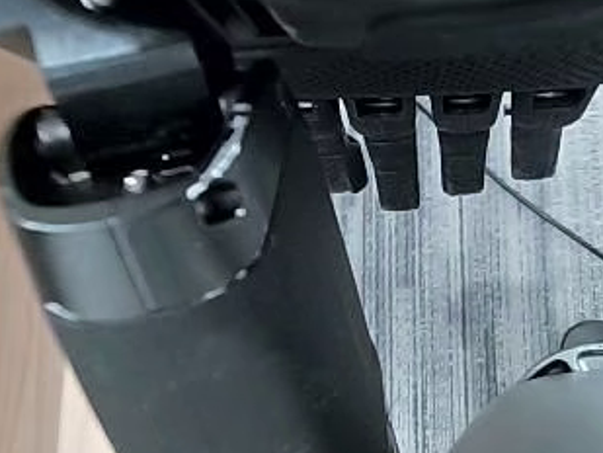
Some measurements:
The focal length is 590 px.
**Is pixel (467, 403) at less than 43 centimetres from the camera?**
No

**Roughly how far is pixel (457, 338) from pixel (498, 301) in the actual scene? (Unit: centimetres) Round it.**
Approximately 6 centimetres

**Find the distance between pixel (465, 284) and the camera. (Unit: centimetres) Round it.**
Approximately 58 centimetres

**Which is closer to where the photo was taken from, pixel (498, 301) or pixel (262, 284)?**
Pixel (262, 284)

